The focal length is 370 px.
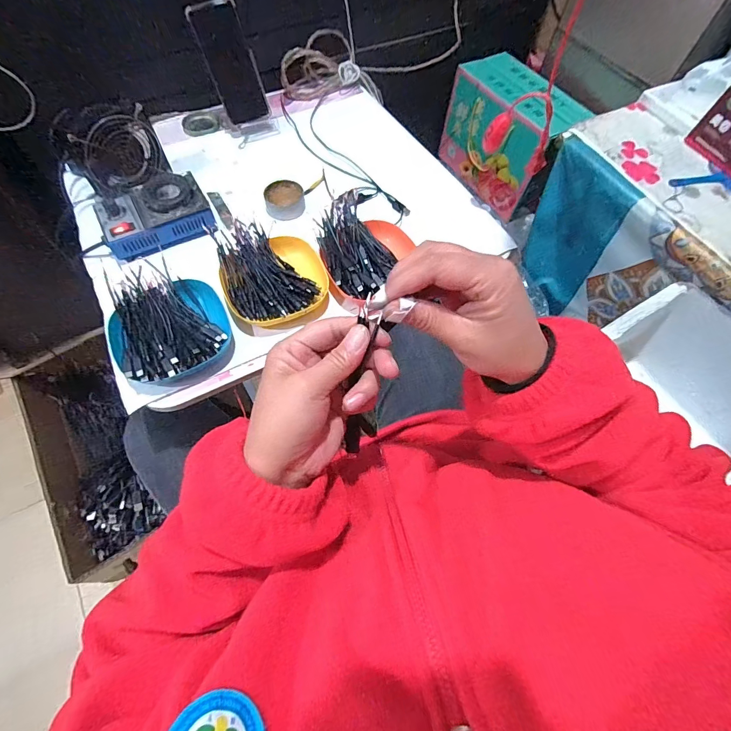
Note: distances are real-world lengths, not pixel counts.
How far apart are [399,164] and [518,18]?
0.588 m

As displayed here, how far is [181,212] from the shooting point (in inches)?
21.52

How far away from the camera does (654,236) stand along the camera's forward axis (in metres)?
0.628

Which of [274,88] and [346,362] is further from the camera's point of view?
[274,88]

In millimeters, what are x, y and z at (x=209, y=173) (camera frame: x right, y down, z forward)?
(-271, -333, 646)

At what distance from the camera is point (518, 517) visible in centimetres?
26.3

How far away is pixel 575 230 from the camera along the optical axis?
30.22 inches

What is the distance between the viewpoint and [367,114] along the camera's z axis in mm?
742

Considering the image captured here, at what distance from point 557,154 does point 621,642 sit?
79.2 cm

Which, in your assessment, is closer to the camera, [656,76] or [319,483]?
[319,483]

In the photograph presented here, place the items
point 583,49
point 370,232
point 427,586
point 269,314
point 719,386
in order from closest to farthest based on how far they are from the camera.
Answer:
point 427,586 < point 269,314 < point 370,232 < point 719,386 < point 583,49

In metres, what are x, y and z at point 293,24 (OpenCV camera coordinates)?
(-0.133, -0.628, 0.686)

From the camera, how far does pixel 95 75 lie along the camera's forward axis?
61.0 centimetres

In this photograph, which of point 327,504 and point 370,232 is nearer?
point 327,504

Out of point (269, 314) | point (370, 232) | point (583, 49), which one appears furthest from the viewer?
point (583, 49)

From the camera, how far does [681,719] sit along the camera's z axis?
15.3 centimetres

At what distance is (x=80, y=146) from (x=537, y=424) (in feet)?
2.198

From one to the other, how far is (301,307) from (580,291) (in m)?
0.691

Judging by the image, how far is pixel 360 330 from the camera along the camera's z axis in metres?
0.251

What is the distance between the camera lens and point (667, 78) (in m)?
0.717

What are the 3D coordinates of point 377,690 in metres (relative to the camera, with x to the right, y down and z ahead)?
(0.006, 0.164, 0.188)

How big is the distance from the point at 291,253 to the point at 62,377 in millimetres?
638

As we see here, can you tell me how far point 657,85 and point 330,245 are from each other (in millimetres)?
754
